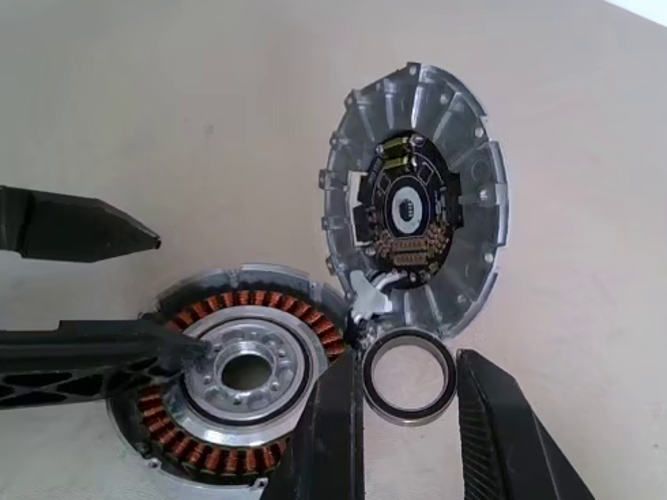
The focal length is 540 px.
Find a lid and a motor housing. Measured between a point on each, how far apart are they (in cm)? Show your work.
Lid: at (418, 218), depth ≈ 14.7 cm
Motor housing: at (234, 380), depth ≈ 18.6 cm
Offset in the image plane ≈ 7.8 cm
Depth offset = 18.6 − 14.7 = 3.9 cm
Total distance = √(offset in the image plane² + depth offset²) = √(7.8² + 3.9²) = 8.7 cm
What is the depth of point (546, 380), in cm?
21.9
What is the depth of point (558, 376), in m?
0.221
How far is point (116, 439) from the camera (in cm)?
18.2
